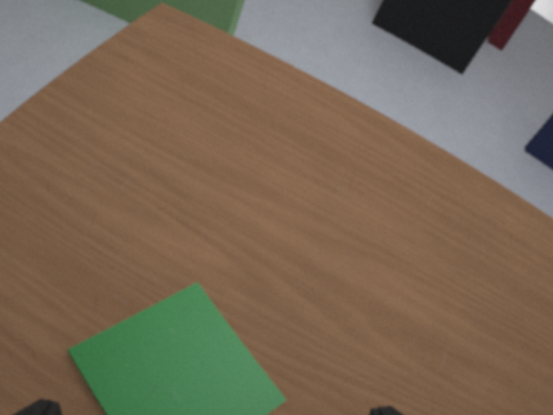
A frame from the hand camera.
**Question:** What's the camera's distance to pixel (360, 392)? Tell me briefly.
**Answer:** I'd say 240mm.

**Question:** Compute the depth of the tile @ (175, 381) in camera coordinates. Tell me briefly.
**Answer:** About 212mm.

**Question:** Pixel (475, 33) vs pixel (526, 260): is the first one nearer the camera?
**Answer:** no

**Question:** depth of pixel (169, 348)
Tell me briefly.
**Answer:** I'd estimate 220mm.

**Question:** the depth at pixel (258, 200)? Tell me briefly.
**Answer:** About 295mm.

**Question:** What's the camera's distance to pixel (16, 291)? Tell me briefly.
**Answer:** It's roughly 214mm from the lens.

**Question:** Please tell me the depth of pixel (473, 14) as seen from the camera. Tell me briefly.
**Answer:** 2244mm or so.

